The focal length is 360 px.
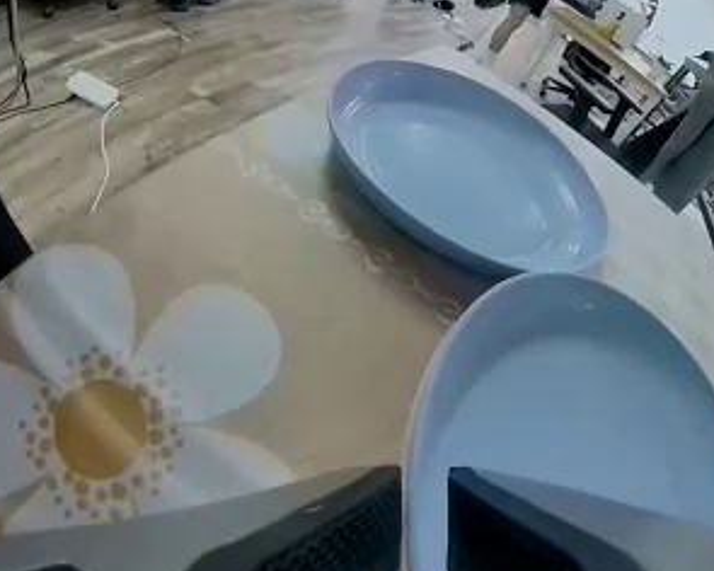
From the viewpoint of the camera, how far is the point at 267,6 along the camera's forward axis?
223.1 centimetres

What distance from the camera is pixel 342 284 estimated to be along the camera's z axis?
0.202 meters

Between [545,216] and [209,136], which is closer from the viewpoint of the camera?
[545,216]

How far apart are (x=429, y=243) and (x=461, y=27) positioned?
395.8 centimetres

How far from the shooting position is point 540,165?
12.61 inches

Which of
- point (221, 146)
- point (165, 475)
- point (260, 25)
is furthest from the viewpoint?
point (260, 25)

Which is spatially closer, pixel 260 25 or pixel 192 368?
pixel 192 368

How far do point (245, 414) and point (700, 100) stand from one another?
1.329 metres

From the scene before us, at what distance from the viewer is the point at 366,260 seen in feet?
0.706

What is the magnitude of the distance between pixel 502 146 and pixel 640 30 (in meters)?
2.439

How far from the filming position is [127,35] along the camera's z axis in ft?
5.422

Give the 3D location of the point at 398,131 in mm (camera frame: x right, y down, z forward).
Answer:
(33, -134, 303)

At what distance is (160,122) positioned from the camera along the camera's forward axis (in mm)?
1334

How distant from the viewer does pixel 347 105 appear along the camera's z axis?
0.270 metres

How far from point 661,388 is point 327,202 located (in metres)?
0.247

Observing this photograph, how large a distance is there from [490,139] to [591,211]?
0.126 meters

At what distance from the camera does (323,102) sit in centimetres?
29.6

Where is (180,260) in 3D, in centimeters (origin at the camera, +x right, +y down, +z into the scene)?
(-9.1, -1.3, 18.4)

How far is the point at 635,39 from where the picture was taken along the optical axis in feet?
5.259

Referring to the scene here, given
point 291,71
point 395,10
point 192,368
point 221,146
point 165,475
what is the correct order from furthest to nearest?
point 395,10, point 291,71, point 221,146, point 192,368, point 165,475

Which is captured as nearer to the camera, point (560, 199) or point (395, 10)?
point (560, 199)

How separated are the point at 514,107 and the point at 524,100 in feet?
0.509

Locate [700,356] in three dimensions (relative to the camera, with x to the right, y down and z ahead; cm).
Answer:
(33.6, 7.2, 26.0)
